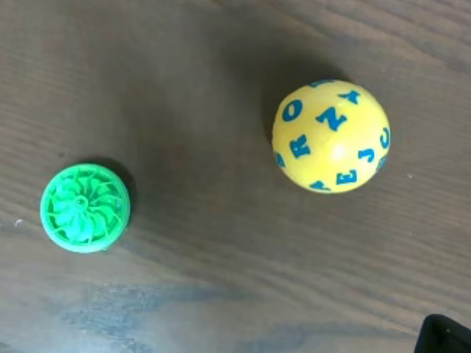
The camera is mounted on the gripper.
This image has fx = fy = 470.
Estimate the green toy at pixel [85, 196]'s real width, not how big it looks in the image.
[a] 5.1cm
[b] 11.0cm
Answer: a
